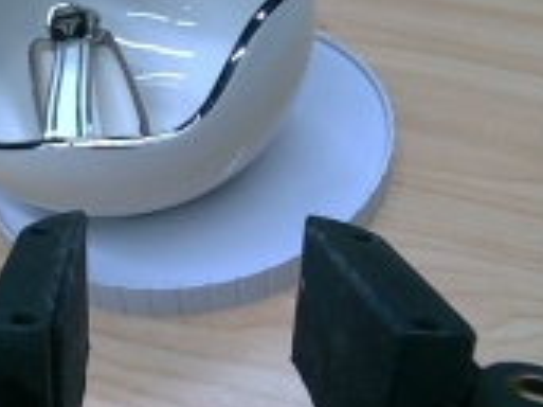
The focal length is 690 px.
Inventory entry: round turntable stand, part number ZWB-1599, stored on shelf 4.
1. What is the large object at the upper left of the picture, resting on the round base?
A shiny bowl
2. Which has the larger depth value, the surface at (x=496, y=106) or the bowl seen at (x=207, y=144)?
surface at (x=496, y=106)
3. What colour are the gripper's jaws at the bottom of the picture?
The gripper's jaws are black.
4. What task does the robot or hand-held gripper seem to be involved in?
It seems to be handling a bowl on a round stand, or something inside the bowl.
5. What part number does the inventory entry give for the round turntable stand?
ZWB-1599
